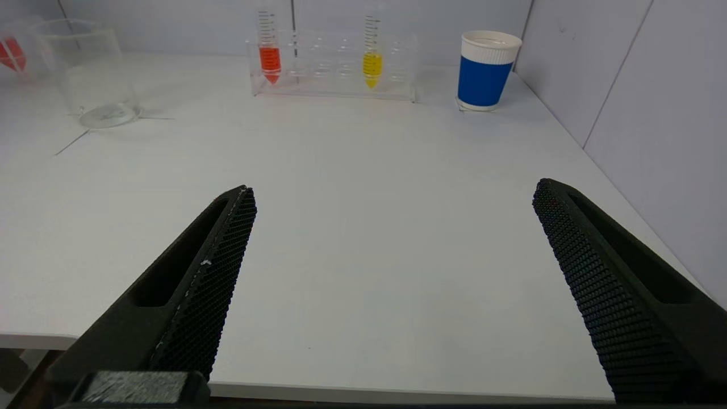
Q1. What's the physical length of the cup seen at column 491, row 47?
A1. 10.7 cm

